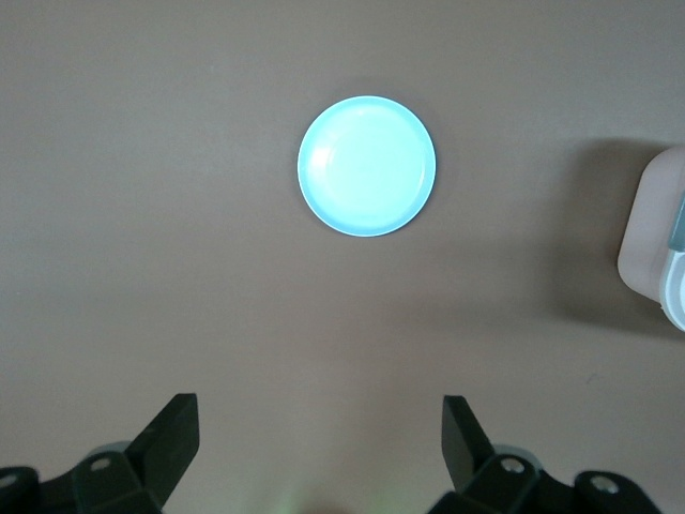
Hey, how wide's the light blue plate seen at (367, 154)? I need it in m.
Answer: 0.185 m
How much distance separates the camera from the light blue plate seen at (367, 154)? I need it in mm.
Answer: 566 mm
